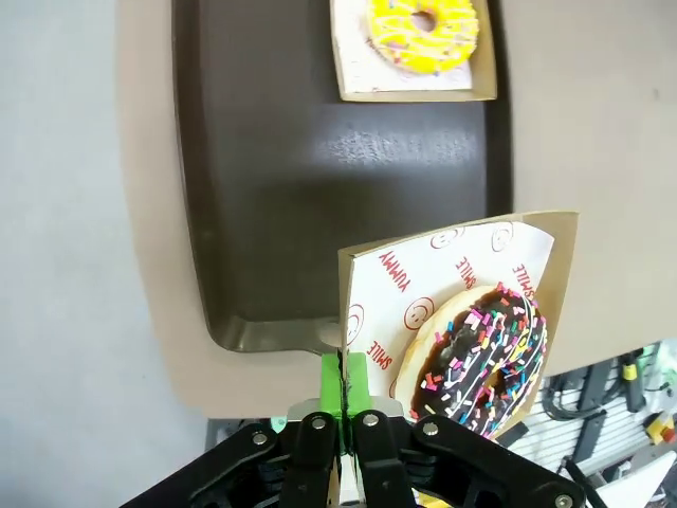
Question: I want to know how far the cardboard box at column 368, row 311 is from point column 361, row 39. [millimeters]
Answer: 246 millimeters

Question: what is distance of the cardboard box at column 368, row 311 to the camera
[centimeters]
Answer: 15 centimeters

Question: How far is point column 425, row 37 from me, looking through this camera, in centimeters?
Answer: 26 centimeters

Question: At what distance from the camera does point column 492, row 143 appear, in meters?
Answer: 0.32 meters

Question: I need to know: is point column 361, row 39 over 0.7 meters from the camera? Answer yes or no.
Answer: No

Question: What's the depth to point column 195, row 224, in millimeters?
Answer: 314 millimeters

